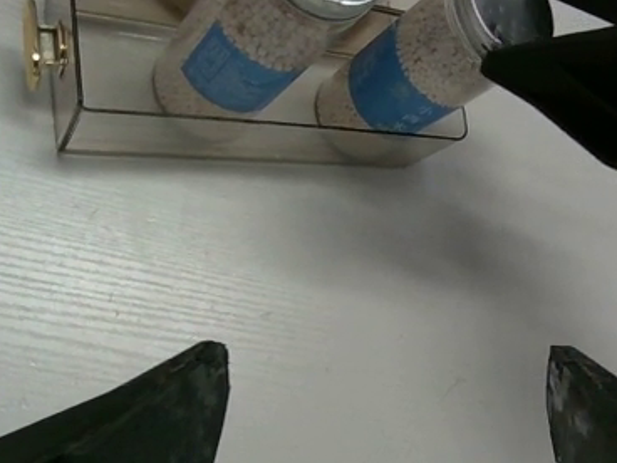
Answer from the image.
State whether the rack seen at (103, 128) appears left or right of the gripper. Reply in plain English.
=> Left, that's it.
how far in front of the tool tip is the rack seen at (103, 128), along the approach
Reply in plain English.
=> I'd say 16.9 cm.
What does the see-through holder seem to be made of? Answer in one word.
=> Plastic
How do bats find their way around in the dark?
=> Many bats make high-pitched calls and listen for the echoes.
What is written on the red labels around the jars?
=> The labels are blue, not red.
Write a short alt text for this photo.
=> Two labelled containers of small pale grains lean in a clear holder on a light tabletop, with dark gripper parts at the edges.
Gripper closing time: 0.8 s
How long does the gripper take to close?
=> 0.8 s
